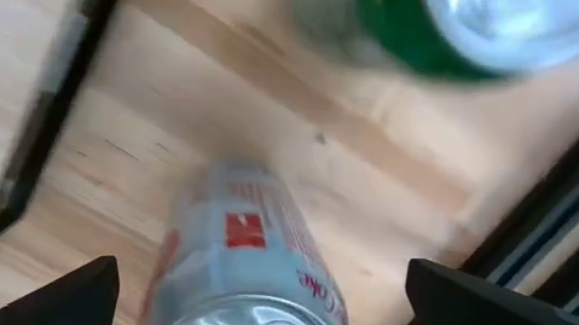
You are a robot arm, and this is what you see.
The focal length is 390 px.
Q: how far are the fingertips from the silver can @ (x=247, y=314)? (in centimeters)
1.5
